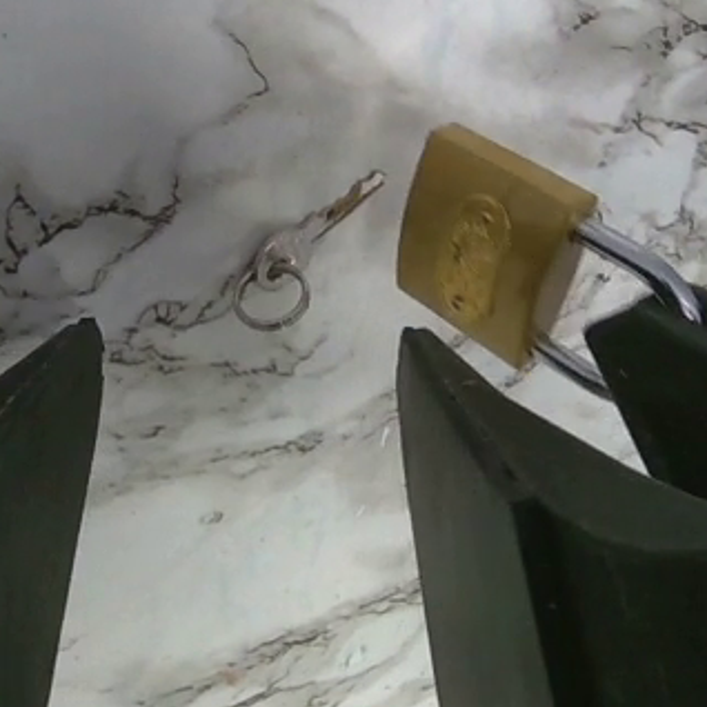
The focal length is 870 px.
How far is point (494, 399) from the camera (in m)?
0.109
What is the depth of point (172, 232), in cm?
16.1
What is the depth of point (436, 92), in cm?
18.1
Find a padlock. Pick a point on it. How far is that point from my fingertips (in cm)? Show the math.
Where the fingertips would meet: pixel (251, 349), depth ≈ 14.9 cm
Padlock: pixel (496, 230), depth ≈ 15.1 cm
Ahead = object depth − fingertip depth = 15.1 − 14.9 = 0.2 cm
Right of the fingertips ≈ 4.2 cm
Down from the fingertips ≈ -2.0 cm
Distance = √(ahead² + right² + down²) = √(0.2² + 4.2² + (-2.0)²) = 4.7 cm
